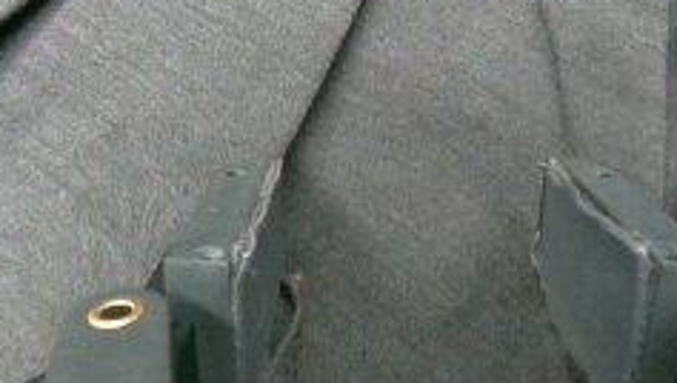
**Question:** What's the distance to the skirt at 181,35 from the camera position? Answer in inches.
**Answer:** 5.1in

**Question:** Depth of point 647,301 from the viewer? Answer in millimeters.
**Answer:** 67mm

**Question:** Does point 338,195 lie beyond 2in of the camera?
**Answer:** yes

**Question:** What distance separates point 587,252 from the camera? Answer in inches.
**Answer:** 3.1in

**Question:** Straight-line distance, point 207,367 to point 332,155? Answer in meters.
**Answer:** 0.050m

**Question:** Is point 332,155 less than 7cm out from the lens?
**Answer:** no

